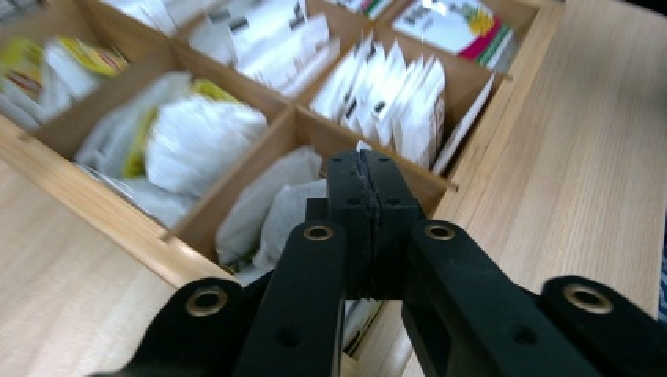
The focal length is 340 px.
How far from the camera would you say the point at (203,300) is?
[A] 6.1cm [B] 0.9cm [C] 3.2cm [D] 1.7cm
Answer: A
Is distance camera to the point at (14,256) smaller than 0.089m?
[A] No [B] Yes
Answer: A
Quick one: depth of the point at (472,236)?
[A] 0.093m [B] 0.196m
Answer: B
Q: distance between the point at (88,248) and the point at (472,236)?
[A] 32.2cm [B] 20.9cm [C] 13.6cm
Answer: B
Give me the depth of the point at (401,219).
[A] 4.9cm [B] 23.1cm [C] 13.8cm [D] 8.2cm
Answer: D
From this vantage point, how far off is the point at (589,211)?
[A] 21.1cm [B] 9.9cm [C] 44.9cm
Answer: A
